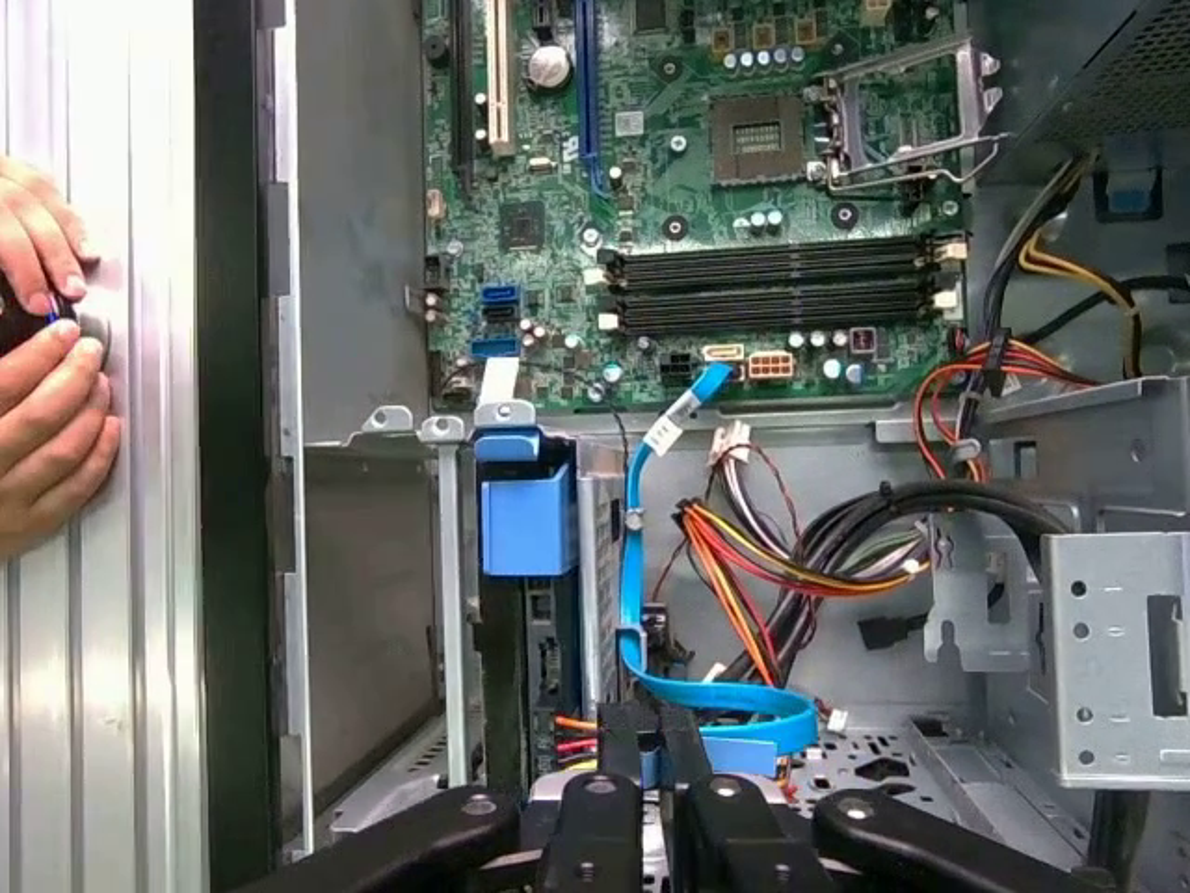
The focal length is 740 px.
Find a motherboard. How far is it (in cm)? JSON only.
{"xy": [675, 185], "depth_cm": 33.5}
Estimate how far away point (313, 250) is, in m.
0.258
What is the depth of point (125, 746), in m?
0.393
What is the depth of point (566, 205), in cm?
34.2
